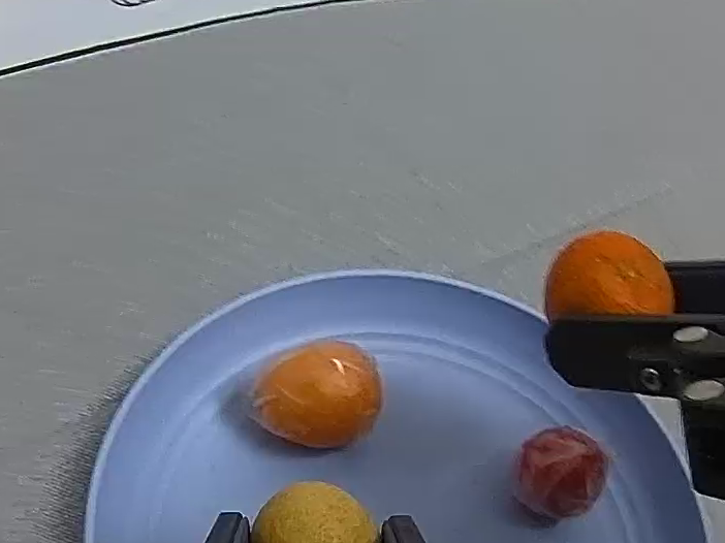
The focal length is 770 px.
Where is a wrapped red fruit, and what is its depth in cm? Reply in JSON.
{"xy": [561, 472], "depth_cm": 23.8}
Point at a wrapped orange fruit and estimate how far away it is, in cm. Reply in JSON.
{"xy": [317, 393], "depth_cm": 24.0}
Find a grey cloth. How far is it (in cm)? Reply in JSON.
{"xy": [446, 153], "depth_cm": 37.1}
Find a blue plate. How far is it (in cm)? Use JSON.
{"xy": [178, 441], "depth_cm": 24.4}
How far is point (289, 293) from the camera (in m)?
0.269
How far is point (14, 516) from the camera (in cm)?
22.8
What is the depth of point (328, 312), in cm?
27.4
